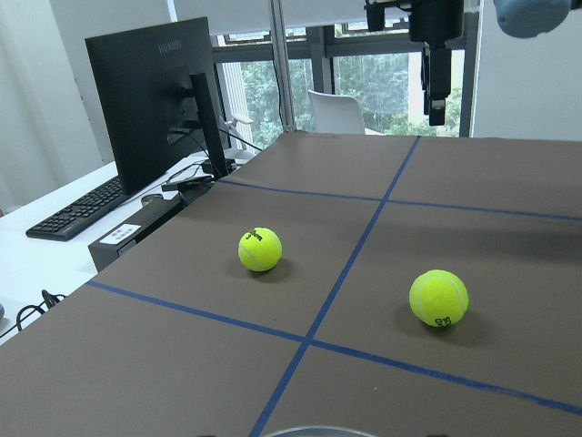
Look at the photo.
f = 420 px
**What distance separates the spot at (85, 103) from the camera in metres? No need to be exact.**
2.07 meters

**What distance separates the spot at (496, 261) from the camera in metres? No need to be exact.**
0.63 meters

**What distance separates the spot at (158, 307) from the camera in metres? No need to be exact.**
0.62 meters

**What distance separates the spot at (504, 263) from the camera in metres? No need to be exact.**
0.63 meters

